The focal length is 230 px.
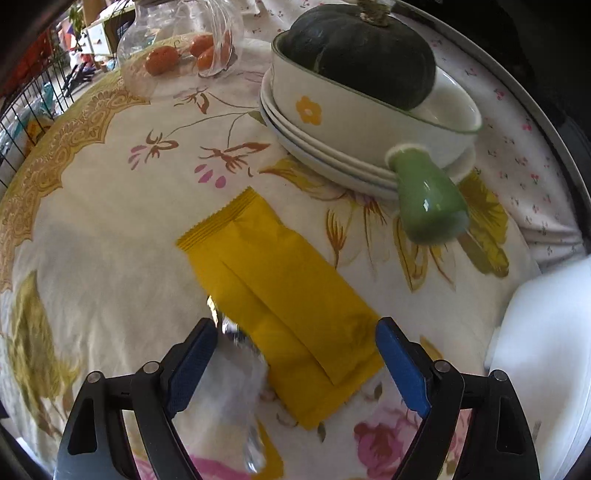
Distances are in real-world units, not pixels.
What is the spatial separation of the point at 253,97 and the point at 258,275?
0.540 ft

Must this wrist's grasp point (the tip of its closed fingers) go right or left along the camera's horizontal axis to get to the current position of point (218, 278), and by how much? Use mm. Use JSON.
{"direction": "left", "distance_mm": 39}

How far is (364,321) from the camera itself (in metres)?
0.111

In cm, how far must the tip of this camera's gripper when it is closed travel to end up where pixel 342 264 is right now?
4.2

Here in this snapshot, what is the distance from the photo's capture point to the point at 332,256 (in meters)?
0.132

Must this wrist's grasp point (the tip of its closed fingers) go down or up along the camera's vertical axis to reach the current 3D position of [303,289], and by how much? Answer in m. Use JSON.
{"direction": "up", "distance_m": 0.022}

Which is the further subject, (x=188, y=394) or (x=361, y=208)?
(x=361, y=208)

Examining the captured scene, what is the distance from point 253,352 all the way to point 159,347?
0.181 ft

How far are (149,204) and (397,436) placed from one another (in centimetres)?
22.6

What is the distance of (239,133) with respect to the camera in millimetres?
149

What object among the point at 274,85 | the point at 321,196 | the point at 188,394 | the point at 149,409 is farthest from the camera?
the point at 321,196

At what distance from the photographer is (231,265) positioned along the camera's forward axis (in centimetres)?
10.6

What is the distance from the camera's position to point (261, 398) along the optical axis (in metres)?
0.104

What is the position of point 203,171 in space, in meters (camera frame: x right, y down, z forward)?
(-0.063, -0.060, 0.136)

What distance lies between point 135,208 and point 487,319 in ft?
0.949

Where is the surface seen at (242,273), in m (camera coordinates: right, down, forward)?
(-0.026, 0.006, 0.104)

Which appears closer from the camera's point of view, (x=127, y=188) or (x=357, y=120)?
(x=357, y=120)

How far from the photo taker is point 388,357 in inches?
3.48

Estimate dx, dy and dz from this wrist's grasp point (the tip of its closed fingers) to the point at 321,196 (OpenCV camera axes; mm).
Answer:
(15, -77, 15)

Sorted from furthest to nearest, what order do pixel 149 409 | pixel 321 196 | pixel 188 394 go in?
pixel 321 196, pixel 188 394, pixel 149 409

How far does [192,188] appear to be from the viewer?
132 mm

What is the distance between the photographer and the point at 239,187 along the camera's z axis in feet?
0.450

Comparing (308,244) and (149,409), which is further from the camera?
(308,244)

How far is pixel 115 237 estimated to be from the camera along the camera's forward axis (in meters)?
0.113

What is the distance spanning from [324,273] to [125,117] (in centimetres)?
23.1

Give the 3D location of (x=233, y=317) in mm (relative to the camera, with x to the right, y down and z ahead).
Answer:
(-29, 26, 99)

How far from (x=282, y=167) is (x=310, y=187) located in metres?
0.024
